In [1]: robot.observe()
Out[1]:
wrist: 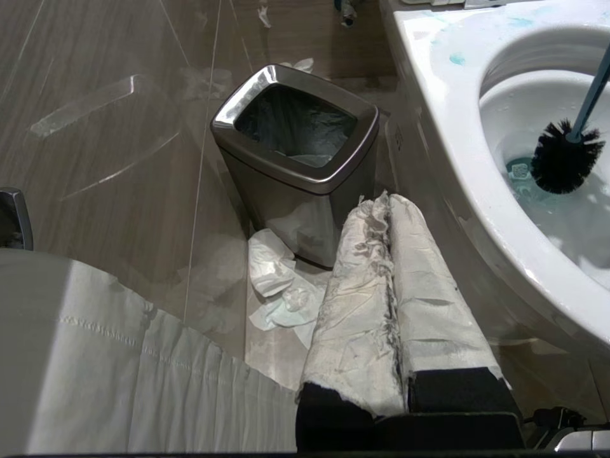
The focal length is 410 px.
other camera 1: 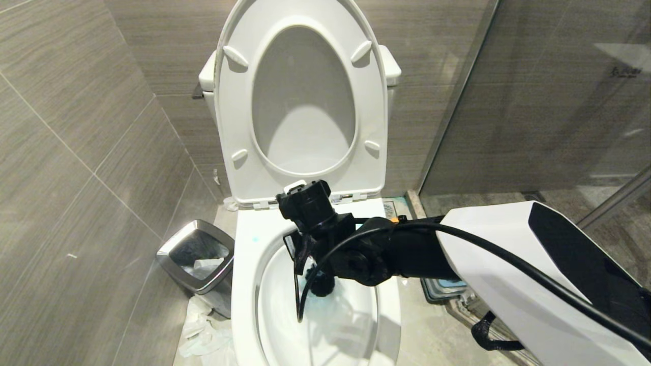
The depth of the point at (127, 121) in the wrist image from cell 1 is 17.6 inches.
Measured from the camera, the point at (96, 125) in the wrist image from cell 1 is 15.5 inches away.
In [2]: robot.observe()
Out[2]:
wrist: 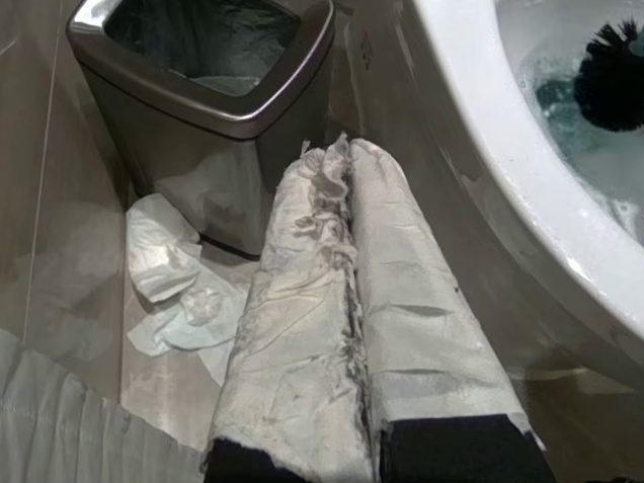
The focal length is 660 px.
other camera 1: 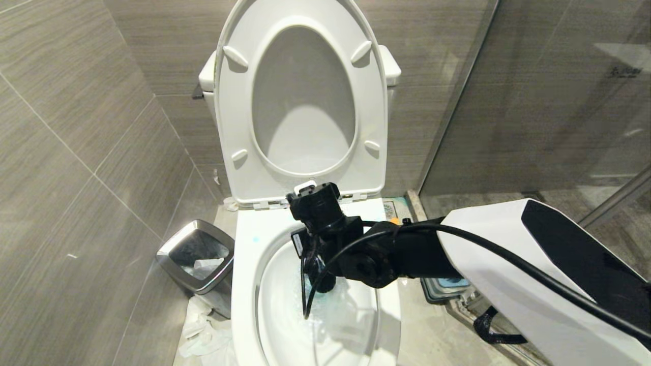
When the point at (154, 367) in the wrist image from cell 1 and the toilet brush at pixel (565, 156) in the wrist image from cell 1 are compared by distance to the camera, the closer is the point at (154, 367) in the wrist image from cell 1.
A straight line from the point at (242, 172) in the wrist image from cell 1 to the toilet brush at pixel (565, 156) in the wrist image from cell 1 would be 18.2 inches long.
